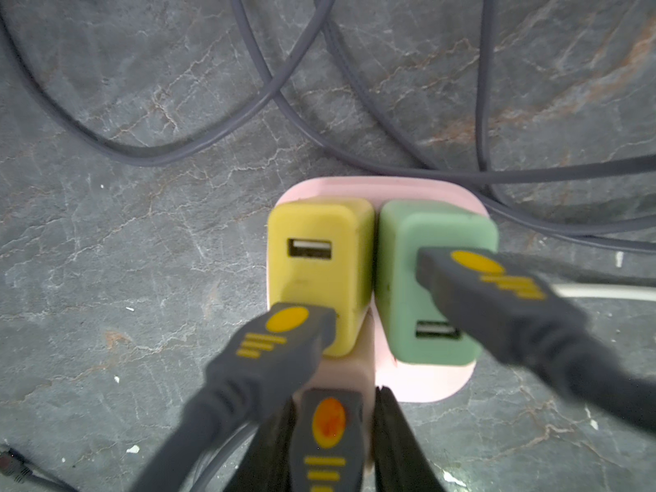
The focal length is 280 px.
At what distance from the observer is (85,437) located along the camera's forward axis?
0.682 ft

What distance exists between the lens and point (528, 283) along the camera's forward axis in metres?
0.053

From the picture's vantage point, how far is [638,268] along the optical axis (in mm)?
131

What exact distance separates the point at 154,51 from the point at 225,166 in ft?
0.210

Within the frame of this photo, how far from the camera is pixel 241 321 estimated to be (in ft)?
0.554

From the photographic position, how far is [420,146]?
13.4 cm

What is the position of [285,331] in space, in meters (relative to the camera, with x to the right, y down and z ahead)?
(-0.009, 0.018, 0.061)

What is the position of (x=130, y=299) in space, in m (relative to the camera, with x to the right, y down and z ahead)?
(-0.125, 0.032, 0.177)

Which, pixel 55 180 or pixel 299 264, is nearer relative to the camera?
pixel 299 264

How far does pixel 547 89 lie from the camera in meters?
0.122

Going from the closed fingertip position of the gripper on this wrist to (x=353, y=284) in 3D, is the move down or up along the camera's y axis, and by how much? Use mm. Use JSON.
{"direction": "up", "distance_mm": 41}

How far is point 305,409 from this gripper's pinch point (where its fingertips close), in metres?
0.026

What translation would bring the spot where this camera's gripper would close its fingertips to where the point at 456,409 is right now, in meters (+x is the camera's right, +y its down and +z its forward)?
(0.073, 0.039, 0.065)

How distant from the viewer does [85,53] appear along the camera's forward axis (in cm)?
14.9

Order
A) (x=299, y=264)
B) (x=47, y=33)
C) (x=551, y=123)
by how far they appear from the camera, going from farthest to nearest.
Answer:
(x=47, y=33), (x=551, y=123), (x=299, y=264)

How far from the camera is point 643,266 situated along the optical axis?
0.131 m

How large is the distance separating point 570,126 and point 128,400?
0.301m

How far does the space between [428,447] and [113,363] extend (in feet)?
0.697

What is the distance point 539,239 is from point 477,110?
0.067 metres

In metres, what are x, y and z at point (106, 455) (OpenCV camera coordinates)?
(-0.165, 0.146, 0.208)

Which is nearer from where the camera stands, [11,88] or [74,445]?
[11,88]

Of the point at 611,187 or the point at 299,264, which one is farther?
the point at 611,187

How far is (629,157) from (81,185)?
0.941 feet

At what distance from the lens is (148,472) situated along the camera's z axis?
0.037 m

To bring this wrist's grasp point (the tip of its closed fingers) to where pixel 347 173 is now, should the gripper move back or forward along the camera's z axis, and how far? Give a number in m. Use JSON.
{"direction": "forward", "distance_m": 0.047}

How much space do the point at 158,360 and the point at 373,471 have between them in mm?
159

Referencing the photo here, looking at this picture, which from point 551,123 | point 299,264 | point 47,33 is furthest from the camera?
point 47,33
